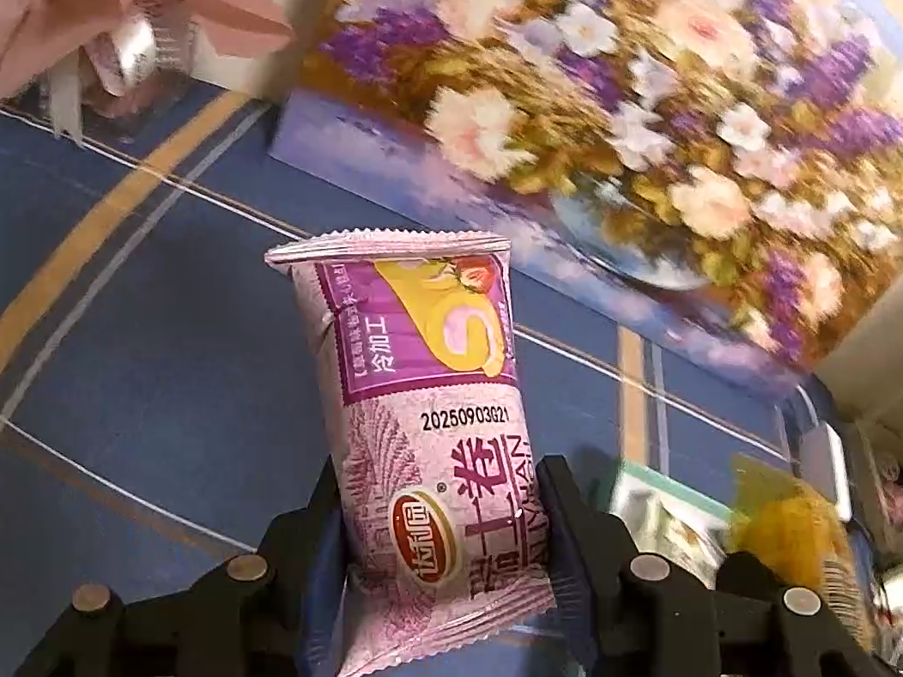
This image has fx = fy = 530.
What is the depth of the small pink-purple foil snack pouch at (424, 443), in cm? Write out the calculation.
True size ≈ 4.0 cm
Edges: (333, 459), (525, 427)
Apparent size = sqrt((525 - 333)^2 + (459 - 427)^2) = 195 px
Distance = focal length * true size / apparent size = 530 * 4.0 / 195 = 10.9 cm
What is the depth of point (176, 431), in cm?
26.5
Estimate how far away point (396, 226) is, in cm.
43.5
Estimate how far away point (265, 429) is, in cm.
29.0
